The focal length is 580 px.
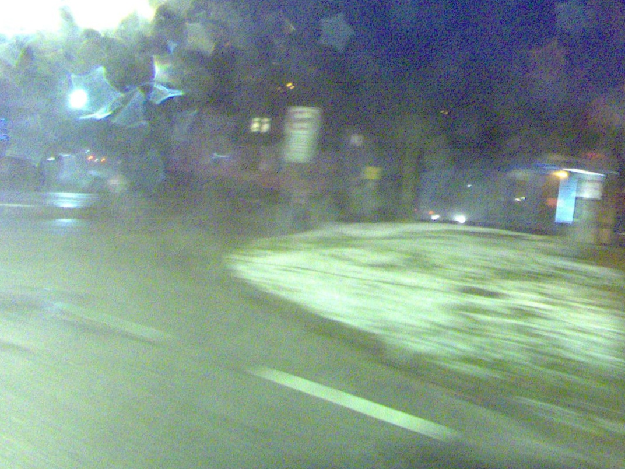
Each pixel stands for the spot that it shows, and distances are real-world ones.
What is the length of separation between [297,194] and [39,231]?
2784 cm

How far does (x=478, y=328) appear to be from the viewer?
7043 millimetres

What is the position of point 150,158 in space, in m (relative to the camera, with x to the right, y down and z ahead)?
(-19.30, -8.91, 72.41)

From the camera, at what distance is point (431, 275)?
34.5ft

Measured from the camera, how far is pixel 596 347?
21.3ft

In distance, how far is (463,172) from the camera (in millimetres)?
24433

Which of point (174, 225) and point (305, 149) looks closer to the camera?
point (305, 149)

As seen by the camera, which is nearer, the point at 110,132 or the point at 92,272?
the point at 92,272

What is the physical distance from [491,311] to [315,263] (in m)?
5.01

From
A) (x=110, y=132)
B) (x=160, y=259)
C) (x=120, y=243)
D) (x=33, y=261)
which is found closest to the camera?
(x=33, y=261)

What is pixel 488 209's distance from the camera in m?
22.0

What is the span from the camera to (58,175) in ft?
122

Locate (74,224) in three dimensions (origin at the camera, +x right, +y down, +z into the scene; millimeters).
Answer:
(-7040, -322, 18368)

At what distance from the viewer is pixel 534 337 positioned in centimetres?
667

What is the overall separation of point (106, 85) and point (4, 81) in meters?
25.3

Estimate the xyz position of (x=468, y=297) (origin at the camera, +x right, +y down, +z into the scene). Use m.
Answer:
(2.35, 0.91, 8.47)

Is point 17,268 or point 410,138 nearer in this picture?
point 17,268

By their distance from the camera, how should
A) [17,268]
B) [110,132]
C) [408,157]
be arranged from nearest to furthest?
1. [17,268]
2. [408,157]
3. [110,132]

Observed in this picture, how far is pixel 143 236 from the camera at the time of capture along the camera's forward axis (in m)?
17.9

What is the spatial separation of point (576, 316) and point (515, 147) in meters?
73.1

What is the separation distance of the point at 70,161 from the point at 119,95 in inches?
337

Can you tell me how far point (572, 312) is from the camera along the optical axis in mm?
8195

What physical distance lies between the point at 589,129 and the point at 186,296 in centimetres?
7526
